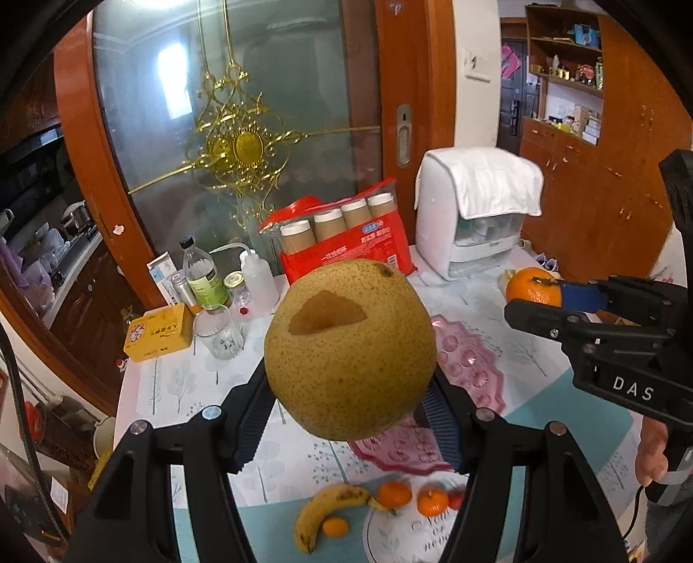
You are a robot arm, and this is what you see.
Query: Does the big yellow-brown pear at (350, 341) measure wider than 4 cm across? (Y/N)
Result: Y
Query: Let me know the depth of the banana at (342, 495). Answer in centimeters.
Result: approximately 28.5 cm
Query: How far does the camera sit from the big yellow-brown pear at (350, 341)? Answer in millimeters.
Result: approximately 79 mm
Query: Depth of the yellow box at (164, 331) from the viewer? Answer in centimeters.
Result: approximately 49.2 cm
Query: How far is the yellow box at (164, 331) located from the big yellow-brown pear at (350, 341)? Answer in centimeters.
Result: approximately 58.1 cm
